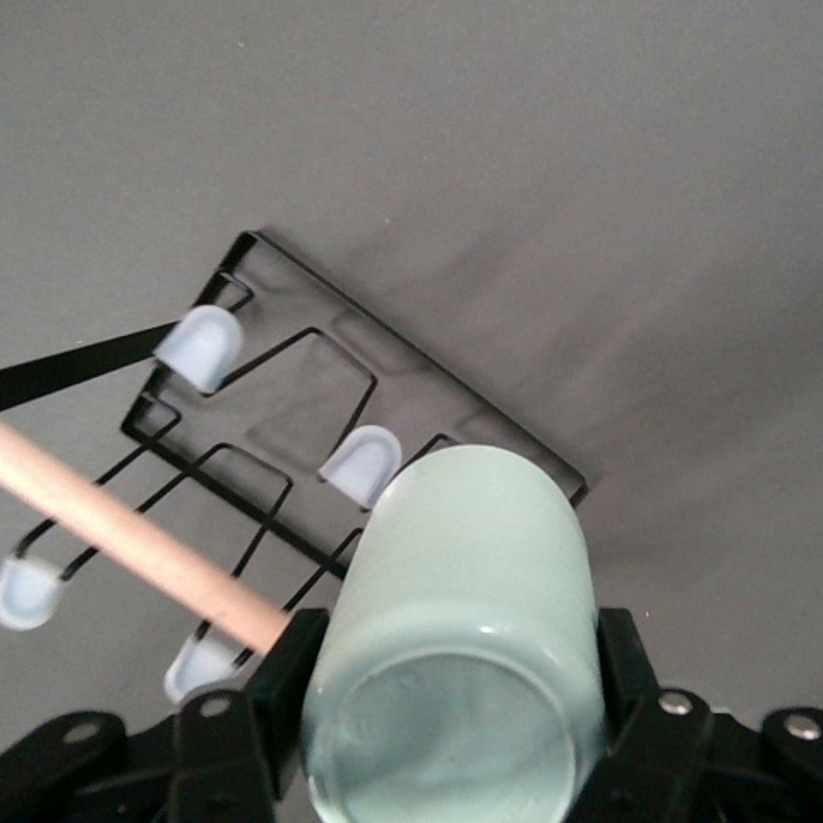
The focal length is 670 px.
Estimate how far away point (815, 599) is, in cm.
39.8
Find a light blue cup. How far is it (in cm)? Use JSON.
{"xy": [451, 710], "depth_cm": 12.3}
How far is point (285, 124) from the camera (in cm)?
32.7
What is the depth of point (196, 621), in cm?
38.9
